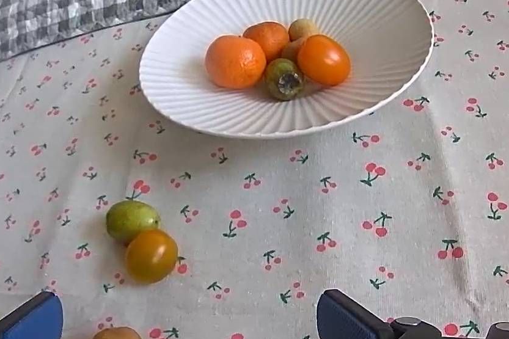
[INFO] shallower of the green fruit at column 127, row 218 and the white ribbed plate at column 368, row 11: the green fruit
[INFO] true width of the orange tomato at column 324, row 61: 3.8 centimeters
[INFO] distance from the green fruit at column 127, row 218 to the white ribbed plate at column 368, row 11: 24.3 centimeters
